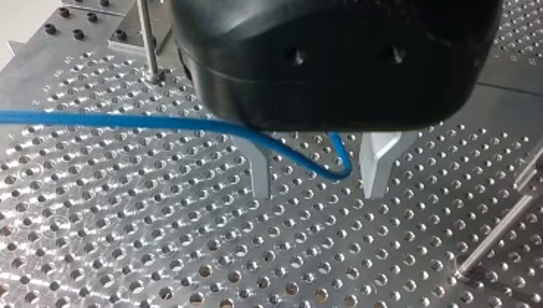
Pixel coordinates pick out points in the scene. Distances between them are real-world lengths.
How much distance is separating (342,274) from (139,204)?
15.7cm

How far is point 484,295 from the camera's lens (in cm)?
30.8

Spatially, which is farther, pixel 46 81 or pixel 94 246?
pixel 46 81

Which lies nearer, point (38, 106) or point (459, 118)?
point (38, 106)

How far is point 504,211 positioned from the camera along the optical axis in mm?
358

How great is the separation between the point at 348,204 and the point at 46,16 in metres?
0.41

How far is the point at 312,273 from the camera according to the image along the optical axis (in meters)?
0.31

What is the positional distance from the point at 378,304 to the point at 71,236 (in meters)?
0.22

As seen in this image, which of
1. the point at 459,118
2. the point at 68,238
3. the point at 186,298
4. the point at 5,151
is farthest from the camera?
the point at 459,118

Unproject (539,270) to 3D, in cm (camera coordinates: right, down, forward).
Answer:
(19.7, 8.6, 32.4)

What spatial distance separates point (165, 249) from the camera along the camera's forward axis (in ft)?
1.03

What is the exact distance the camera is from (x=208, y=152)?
1.217 feet

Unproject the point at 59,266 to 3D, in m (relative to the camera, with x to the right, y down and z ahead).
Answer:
(-0.140, 0.074, 0.301)

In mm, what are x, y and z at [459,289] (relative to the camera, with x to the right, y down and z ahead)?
(132, 95, 310)

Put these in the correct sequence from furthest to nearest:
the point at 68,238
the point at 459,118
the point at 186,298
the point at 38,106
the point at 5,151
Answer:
the point at 459,118, the point at 38,106, the point at 5,151, the point at 68,238, the point at 186,298

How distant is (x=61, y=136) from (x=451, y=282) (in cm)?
32.0

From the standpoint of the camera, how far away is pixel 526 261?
32.8 cm

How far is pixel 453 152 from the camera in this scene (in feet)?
1.29

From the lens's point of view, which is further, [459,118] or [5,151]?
[459,118]

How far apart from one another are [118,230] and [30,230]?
0.06 metres

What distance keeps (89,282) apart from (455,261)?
0.834ft

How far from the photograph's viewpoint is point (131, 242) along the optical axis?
1.032ft

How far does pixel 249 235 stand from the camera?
0.33m
